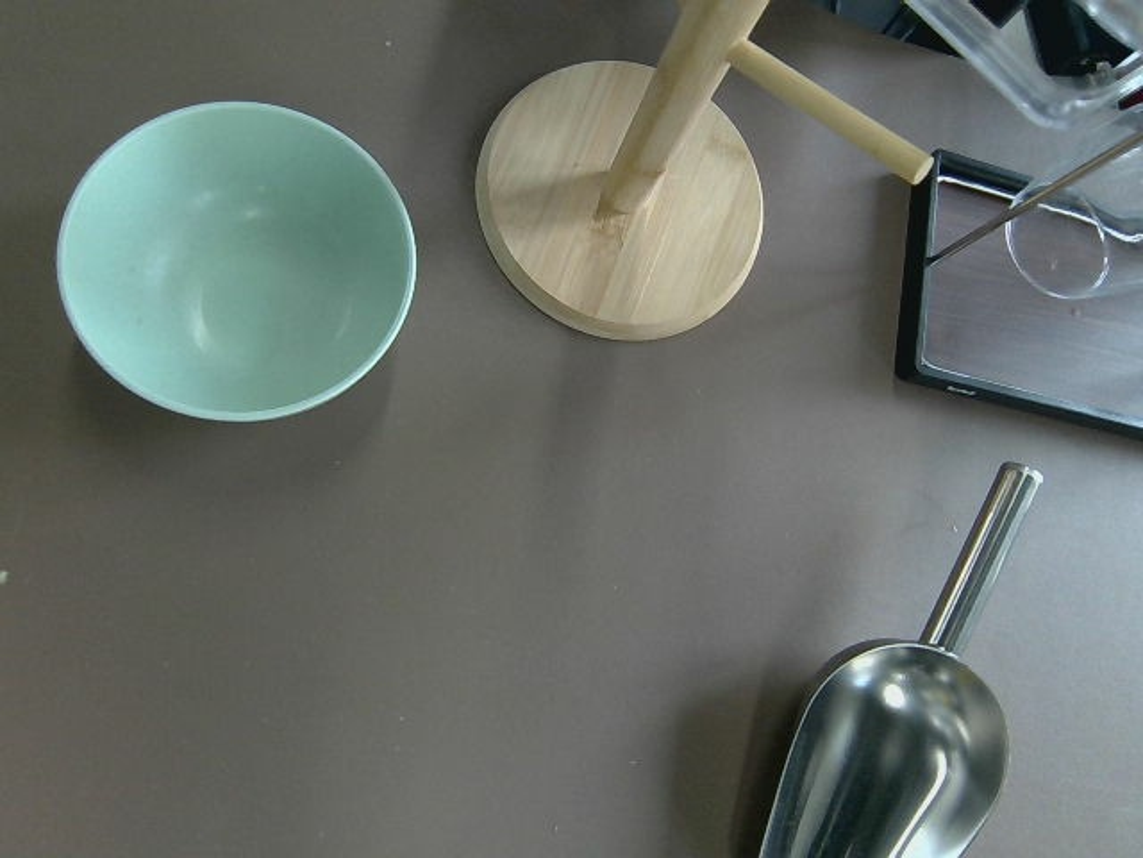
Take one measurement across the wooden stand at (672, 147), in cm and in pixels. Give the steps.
True size ≈ 12.8 cm
Edges: (617, 62), (751, 267)
Size in pixels = sqrt((751 - 617)^2 + (267 - 62)^2) = 245 px
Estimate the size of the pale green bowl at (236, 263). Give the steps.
True size ≈ 13.3 cm
Edges: (58, 260), (415, 260)
Size in pixels = 415 - 58 = 357 px
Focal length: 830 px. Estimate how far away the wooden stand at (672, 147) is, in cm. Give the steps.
Distance = focal length * true size / size in pixels = 830 * 12.8 / 245 = 43.4 cm
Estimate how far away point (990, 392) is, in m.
0.437
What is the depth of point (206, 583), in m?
0.353
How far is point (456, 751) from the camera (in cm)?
35.9
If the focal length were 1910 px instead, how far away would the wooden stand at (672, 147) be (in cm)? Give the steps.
Distance = focal length * true size / size in pixels = 1910 * 12.8 / 245 = 99.8 cm
